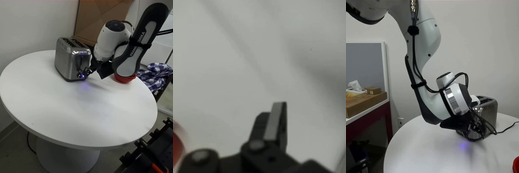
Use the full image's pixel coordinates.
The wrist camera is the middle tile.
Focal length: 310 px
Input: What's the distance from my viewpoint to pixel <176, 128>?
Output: 38.0 cm
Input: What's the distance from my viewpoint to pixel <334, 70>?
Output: 22.1 cm
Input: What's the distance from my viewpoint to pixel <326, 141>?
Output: 28.3 cm
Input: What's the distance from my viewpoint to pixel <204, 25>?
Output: 24.5 cm
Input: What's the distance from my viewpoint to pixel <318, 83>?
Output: 23.7 cm
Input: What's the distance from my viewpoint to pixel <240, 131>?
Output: 32.9 cm
